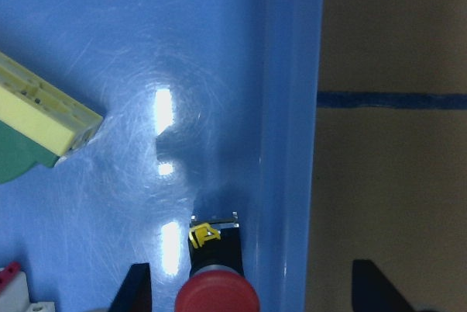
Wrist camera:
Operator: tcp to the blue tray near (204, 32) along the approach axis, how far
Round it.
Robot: 6 centimeters.
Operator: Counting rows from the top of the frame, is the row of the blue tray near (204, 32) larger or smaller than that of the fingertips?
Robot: Smaller.
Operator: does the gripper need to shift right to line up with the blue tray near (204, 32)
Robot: No
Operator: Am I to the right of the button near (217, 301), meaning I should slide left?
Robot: Yes
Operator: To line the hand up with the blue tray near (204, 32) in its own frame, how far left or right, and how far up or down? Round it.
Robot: 2 centimeters to the left / 11 centimeters up.
